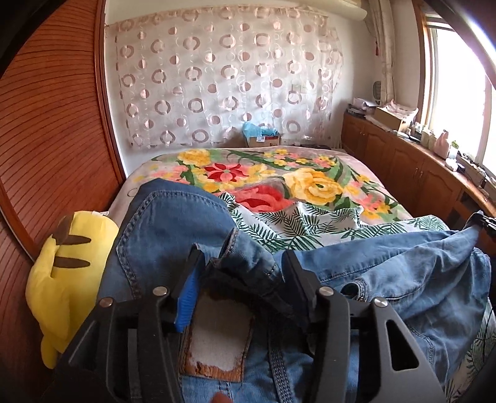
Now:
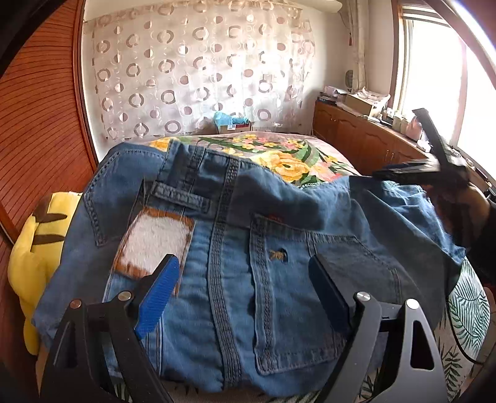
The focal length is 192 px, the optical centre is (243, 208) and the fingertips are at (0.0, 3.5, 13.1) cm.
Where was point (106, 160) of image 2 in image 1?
[139, 202]
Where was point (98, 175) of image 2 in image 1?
[132, 224]
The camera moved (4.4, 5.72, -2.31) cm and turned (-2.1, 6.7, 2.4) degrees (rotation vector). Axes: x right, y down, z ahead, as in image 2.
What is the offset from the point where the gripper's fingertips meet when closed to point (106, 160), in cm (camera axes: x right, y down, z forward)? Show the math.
Match in image 1: (139, 202)
Lens distortion: too large to triangulate
Estimated depth ≈ 20.5 cm
Right of the camera ≈ -18.6 cm
Down from the camera ≈ -6.5 cm
From the fingertips = (right, down, depth) − fingertips = (-18.6, -6.5, 20.5) − (0.0, 3.5, 13.1) = (-18.6, -10.0, 7.4) cm
Is that point where the fingertips would close? no
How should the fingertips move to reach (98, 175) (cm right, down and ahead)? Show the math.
Match in image 1: (132, 224)
Lens distortion: too large to triangulate
Estimated depth ≈ 18.8 cm
Right of the camera ≈ -18.3 cm
Down from the camera ≈ -4.1 cm
From the fingertips = (right, down, depth) − fingertips = (-18.3, -4.1, 18.8) − (0.0, 3.5, 13.1) = (-18.3, -7.6, 5.7) cm
Is that point where the fingertips would close? no
